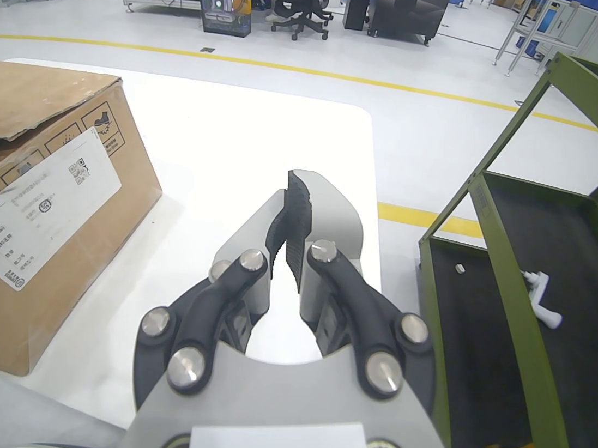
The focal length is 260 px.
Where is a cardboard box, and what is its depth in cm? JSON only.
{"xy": [50, 194], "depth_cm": 20.3}
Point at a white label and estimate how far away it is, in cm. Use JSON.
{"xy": [16, 231], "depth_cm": 18.2}
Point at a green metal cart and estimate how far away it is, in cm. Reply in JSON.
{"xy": [537, 392], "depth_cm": 36.4}
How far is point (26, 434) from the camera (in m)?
0.551
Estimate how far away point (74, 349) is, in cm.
23.0
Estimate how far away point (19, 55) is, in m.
2.083
